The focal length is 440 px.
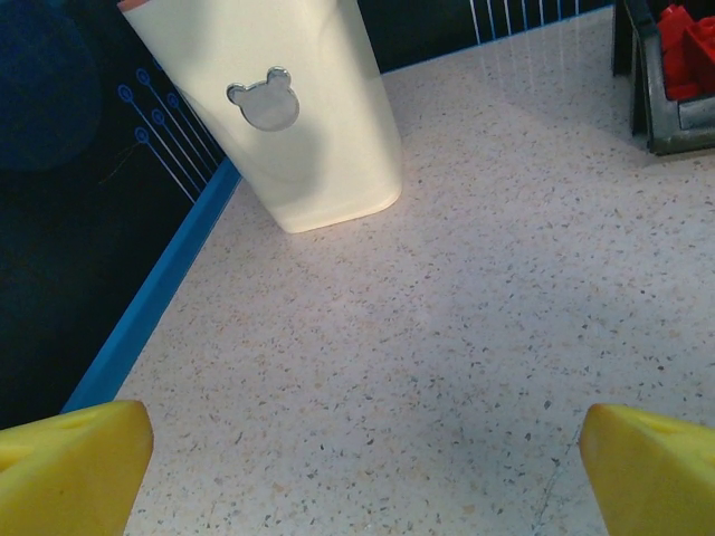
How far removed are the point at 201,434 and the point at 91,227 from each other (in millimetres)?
251

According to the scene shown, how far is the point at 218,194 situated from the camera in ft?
1.704

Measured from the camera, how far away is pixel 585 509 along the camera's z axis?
17.6cm

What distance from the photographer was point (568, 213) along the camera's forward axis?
28.6 cm

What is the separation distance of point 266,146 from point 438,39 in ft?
1.135

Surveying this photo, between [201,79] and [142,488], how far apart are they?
0.263 m

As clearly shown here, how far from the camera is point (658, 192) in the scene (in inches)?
10.64

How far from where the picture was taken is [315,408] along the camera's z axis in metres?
0.259

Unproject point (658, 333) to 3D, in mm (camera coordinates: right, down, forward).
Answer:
(149, 33, 213)

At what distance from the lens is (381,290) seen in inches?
11.93

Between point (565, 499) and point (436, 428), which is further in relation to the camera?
point (436, 428)

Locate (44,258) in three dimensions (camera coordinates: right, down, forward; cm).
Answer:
(-26.9, -0.8, 37.0)

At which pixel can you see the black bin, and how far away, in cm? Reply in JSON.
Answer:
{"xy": [670, 124], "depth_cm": 25.2}

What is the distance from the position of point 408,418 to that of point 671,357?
13.1cm

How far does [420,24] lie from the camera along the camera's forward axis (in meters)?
0.538

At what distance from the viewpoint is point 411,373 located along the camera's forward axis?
250 millimetres

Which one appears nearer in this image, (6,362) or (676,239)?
(676,239)

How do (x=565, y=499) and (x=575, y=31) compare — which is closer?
(x=565, y=499)
